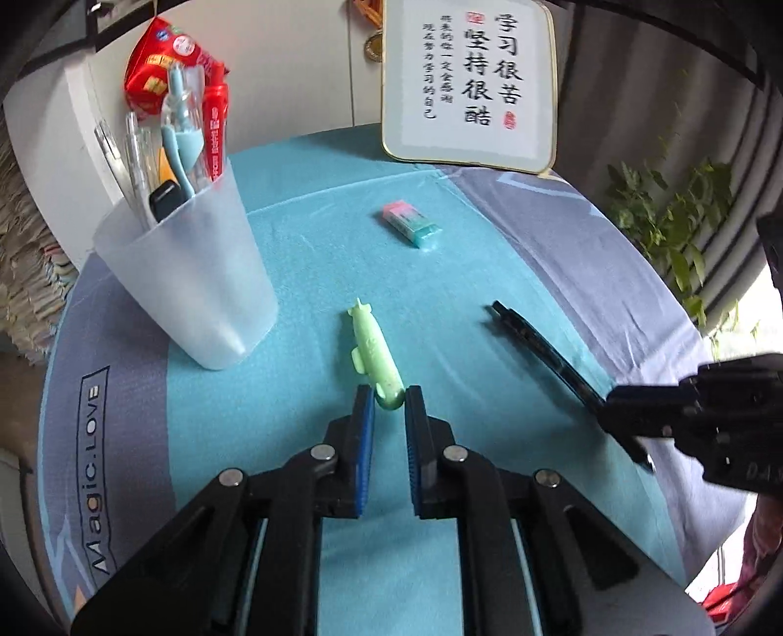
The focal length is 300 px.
<question>To pick up the light green submarine-shaped pen at x=375, y=350, how wide is it across (cm)?</question>
<answer>Approximately 1.9 cm</answer>
<question>Straight-line distance, the black pen at x=539, y=343 to the light green submarine-shaped pen at x=375, y=350 (cm)?</question>
<answer>Approximately 9.0 cm</answer>
<question>camera to the frosted plastic cup distance pls
In cm, please.</question>
<answer>Approximately 10.0 cm</answer>
<question>I want to know how far the framed calligraphy board is from the camera. In cm, please.</question>
<answer>Approximately 23.1 cm</answer>
